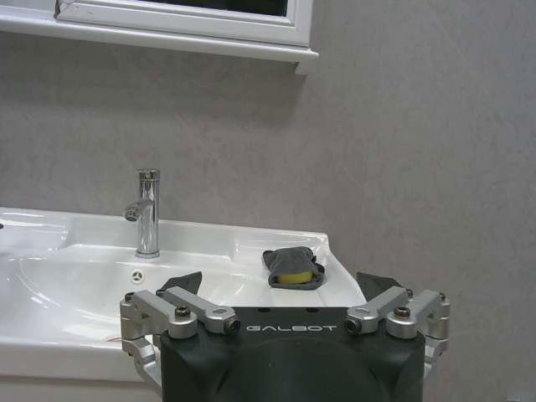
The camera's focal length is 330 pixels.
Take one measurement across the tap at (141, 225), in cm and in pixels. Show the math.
Physical size: about 18.9 cm
Edge pixels: (141, 169), (141, 257)
Size in the image = 257 - 169 = 88 px
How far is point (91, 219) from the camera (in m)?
0.749
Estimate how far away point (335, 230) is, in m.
0.798
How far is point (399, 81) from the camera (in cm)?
75.6
